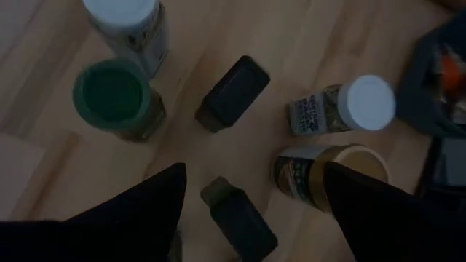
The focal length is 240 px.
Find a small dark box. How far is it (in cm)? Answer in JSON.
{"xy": [231, 95], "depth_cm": 18.5}
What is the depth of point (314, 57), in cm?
29.8
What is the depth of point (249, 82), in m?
0.190
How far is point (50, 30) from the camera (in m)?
0.232
